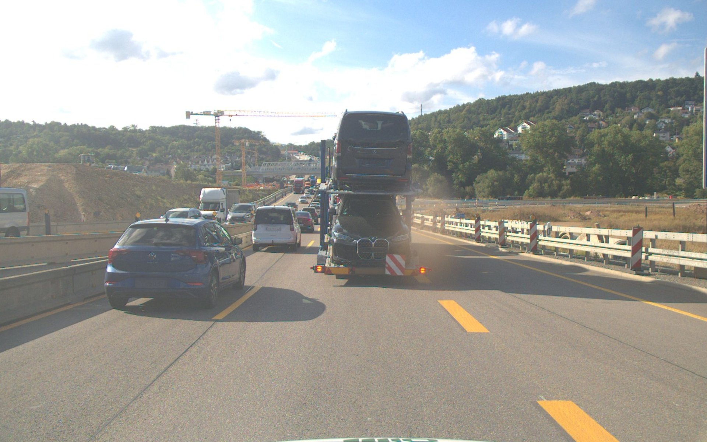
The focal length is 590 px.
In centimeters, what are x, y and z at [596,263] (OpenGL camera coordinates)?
(740, -138, -1853)

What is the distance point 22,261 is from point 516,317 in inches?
535

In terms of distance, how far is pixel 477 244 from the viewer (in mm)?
30270

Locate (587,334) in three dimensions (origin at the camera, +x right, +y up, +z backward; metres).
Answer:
(3.01, -1.47, -7.84)

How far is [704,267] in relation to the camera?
14.3 m

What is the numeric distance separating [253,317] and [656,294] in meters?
8.14

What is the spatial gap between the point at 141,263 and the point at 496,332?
5254 millimetres

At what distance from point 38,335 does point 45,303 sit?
191cm

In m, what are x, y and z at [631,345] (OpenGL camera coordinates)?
(3.26, -1.46, -7.13)

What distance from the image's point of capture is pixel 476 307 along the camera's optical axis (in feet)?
33.3

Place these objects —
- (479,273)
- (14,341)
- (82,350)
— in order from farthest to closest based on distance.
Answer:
(479,273), (14,341), (82,350)

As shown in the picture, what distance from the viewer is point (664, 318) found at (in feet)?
29.9

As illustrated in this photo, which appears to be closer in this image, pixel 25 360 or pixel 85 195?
pixel 25 360

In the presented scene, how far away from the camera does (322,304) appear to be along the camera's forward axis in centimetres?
1051

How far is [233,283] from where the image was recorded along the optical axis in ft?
37.3

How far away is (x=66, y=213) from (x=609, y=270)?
38545 mm

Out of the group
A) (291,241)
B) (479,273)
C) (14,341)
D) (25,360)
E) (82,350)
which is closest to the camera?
(25,360)

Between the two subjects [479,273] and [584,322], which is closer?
[584,322]

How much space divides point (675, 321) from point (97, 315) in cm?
876

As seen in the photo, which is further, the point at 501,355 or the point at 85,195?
the point at 85,195

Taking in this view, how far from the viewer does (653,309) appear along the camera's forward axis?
32.8 feet

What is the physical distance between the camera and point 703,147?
13.3m

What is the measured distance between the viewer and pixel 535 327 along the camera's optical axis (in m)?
8.29
